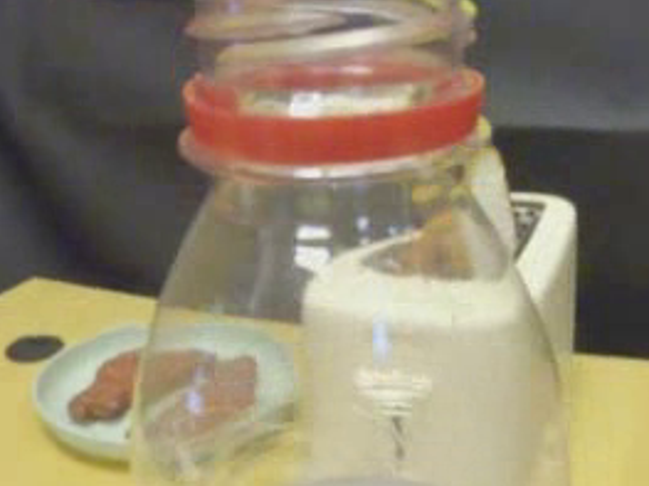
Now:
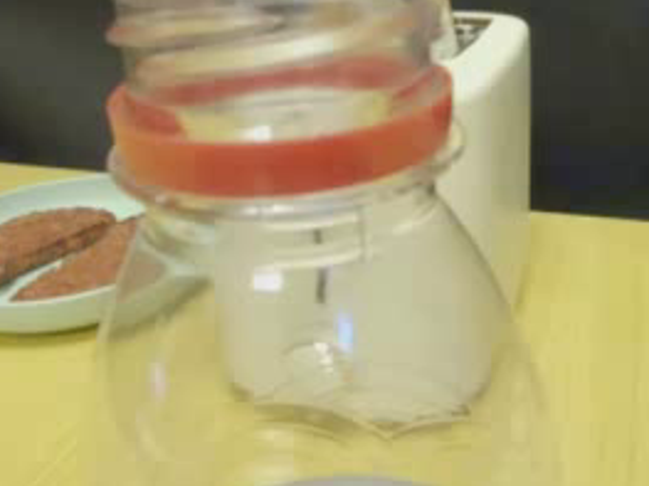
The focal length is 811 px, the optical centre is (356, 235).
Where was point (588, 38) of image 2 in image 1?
[629, 205]
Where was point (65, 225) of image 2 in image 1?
[179, 363]
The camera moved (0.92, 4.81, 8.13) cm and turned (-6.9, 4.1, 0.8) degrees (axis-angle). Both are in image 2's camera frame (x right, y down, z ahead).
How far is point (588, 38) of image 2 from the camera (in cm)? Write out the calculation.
Same point in image 1: (629, 205)
Lens distortion: too large to triangulate
Depth ≈ 57.8 cm
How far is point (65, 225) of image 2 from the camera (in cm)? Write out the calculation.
Same point in image 1: (179, 363)
Lens distortion: too large to triangulate
Depth ≈ 50.8 cm
